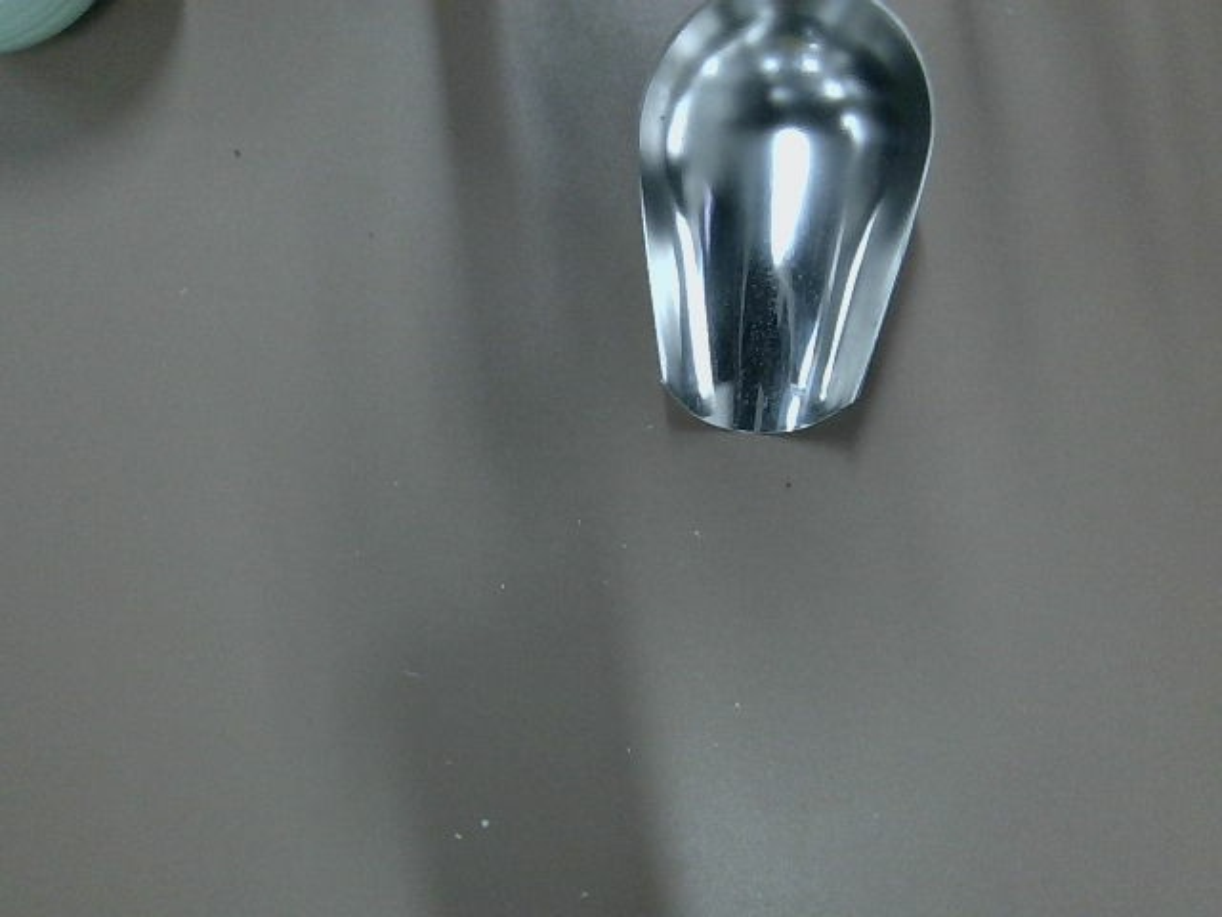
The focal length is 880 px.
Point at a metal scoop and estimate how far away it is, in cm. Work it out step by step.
Location: (787, 115)
Endpoints: (644, 216), (913, 216)
Apparent size = 913 - 644 = 269 px
Physical size ~ 9.0 cm
Distance from the camera = focal length * physical size / apparent size = 880 * 9.0 / 269 = 29.4 cm
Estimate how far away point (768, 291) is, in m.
0.304
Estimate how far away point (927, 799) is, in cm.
31.4
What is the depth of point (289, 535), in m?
0.340
